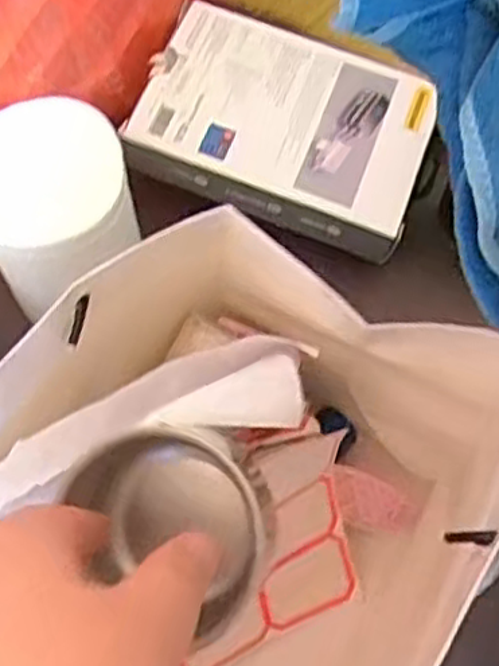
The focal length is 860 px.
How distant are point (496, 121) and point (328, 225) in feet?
0.89

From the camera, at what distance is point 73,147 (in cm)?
41.8

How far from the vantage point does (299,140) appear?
1.618 ft

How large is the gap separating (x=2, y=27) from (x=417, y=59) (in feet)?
0.93

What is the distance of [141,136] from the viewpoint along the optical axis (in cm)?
48.4

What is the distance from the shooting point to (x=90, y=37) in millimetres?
475

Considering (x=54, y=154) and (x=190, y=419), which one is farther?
(x=54, y=154)

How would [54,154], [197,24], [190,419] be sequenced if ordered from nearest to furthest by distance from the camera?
[190,419] → [54,154] → [197,24]

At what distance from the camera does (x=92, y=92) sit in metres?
0.48

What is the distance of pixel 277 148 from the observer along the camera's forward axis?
0.49 metres

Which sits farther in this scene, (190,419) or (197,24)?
(197,24)

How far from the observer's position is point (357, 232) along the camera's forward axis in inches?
19.23

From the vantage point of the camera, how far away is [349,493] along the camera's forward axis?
44.9 cm

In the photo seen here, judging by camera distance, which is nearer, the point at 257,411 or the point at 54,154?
the point at 257,411

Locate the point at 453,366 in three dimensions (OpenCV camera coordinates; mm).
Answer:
(78, 12, 334)

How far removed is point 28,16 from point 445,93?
28.9 centimetres

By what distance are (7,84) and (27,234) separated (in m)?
0.10

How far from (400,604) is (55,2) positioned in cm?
37.5

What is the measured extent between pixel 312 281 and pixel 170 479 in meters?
0.09

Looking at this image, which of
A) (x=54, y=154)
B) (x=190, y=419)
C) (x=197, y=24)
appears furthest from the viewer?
(x=197, y=24)

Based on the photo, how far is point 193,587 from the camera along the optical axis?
22.4 cm

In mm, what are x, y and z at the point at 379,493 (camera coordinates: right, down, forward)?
(67, 81, 457)

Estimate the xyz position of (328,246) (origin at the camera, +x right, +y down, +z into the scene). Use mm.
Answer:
(48, -53, 519)
